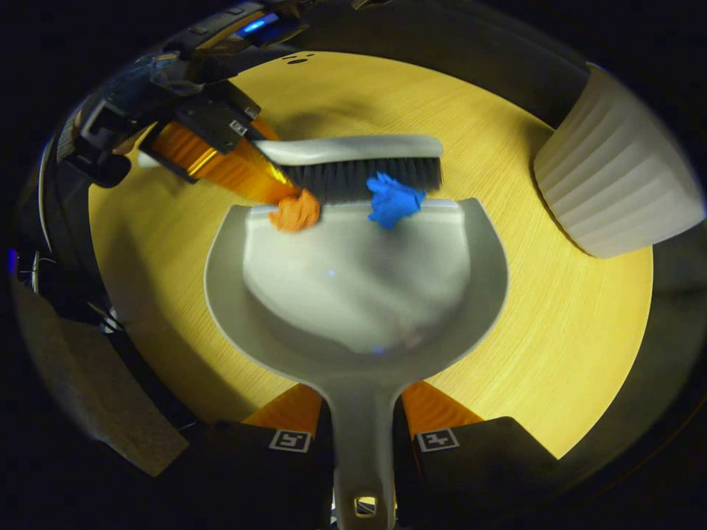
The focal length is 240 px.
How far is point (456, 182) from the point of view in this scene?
0.24 metres

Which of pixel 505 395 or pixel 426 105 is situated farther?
pixel 426 105

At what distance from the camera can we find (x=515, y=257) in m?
0.21

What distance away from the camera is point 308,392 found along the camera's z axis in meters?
0.11

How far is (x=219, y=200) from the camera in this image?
0.23 meters

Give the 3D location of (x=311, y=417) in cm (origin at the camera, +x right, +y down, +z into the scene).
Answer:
(-2.0, 7.8, 8.5)

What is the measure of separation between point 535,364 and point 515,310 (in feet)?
0.27

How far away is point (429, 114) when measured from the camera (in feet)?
0.89

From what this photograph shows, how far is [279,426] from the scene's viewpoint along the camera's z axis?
0.244 feet

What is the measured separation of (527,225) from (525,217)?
0.47 inches

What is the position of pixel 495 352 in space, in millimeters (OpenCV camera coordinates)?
(140, 98, 188)

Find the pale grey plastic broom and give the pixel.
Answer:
(359, 158)

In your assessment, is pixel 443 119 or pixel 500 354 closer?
pixel 500 354

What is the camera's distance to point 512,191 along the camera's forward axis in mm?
232

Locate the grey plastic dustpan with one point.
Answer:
[359, 294]

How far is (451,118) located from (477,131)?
1.79 inches

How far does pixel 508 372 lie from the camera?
180mm

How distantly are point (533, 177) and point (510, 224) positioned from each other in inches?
4.55
